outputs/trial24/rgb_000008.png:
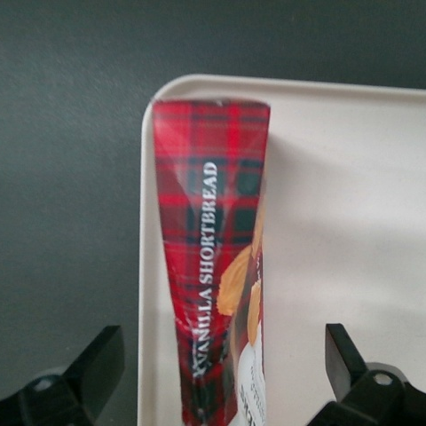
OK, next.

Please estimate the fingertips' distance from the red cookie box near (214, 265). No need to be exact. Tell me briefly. 7 cm.
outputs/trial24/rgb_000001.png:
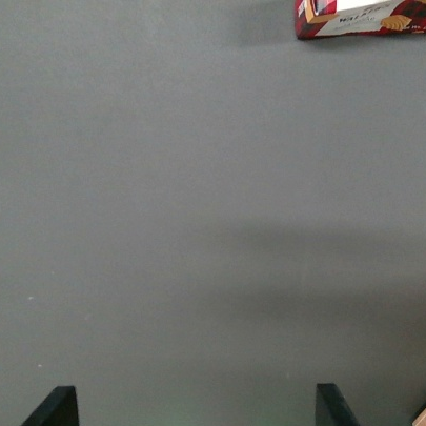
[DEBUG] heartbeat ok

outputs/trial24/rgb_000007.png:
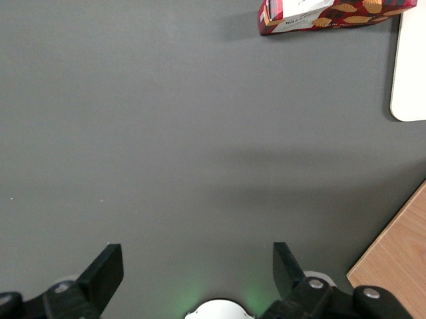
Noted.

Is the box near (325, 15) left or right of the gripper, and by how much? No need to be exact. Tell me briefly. Maybe 19 cm right.
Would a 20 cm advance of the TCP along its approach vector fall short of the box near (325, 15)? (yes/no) Yes
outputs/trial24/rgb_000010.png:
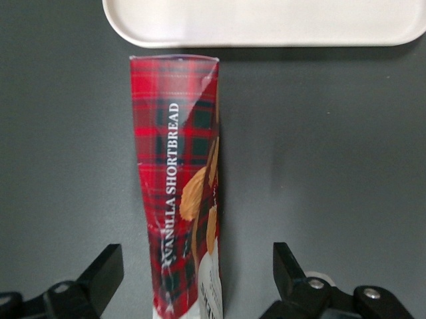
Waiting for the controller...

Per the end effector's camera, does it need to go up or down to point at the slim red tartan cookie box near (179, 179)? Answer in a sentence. Go up to aim at the slim red tartan cookie box near (179, 179).
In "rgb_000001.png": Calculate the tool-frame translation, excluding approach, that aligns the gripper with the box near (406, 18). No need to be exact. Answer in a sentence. Slide 20 cm right and 26 cm up.
